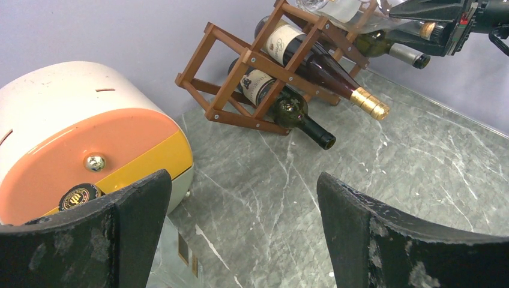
> If the gold cap at (363, 99) slid straight toward the gripper, which way would it move across this image, right or left?
left
> Which sits closer to the frame's right border: the black cap at (85, 191) or the gold cap at (363, 99)?
the gold cap
> A graduated filter darkens the photo progressively toward its top edge. Which of the black cap at (85, 191) or the gold cap at (363, 99) gets darkened more?
the gold cap
